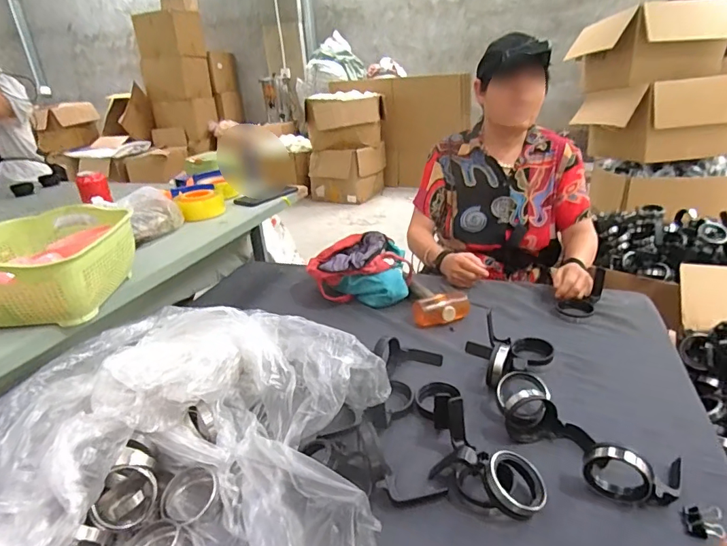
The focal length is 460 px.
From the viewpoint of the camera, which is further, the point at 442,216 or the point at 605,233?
the point at 605,233

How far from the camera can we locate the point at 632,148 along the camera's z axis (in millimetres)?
2081

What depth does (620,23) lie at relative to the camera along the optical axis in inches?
82.44

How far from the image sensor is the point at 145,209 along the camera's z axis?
0.961 meters

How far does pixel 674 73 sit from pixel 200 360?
7.982ft

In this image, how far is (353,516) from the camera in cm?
45.5

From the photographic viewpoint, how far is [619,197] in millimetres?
2149

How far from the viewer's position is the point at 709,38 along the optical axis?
1.938m

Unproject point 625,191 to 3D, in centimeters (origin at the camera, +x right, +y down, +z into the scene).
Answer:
(120.4, -37.4, 212.1)

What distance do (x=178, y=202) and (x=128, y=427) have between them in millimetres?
623

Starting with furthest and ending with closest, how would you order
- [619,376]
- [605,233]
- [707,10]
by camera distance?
[707,10] → [605,233] → [619,376]

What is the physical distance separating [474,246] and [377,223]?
1.612 meters

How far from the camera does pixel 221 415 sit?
0.619 m

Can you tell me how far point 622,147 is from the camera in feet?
7.014

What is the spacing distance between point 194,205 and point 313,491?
758 mm

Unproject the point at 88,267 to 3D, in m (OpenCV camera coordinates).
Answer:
(-0.373, -0.007, 0.627)

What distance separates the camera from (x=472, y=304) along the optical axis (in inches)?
37.31

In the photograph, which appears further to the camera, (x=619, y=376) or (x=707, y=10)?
(x=707, y=10)

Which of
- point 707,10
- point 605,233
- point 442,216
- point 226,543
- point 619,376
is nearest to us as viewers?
point 226,543

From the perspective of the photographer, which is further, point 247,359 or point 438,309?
point 438,309

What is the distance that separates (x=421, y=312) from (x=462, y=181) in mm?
468

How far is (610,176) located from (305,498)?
223.2 centimetres

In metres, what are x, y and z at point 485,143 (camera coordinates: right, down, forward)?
(0.312, -0.328, 1.175)
